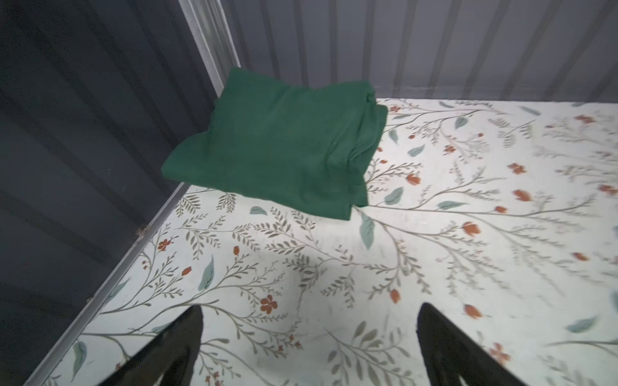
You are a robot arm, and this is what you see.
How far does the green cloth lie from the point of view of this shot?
About 0.248 m
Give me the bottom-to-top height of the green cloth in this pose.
About 0.054 m
